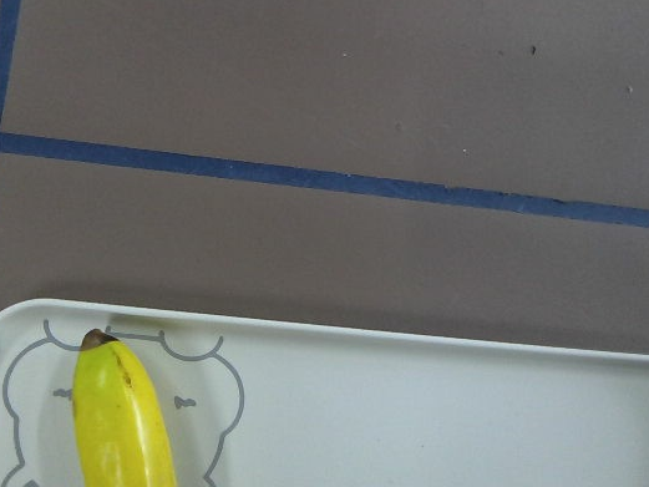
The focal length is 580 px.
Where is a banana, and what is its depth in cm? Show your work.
Pixel: (118, 425)
Endpoints: (73, 418), (157, 404)
Span in pixels = √((157 − 73)² + (418 − 404)²) = 85 px
Physical span ≈ 3.6 cm
Distance from the camera = focal length × physical span / span in pixels = 580 × 3.6 / 85 = 24.6 cm
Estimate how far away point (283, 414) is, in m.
0.286
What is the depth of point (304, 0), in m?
0.309
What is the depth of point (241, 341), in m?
0.287
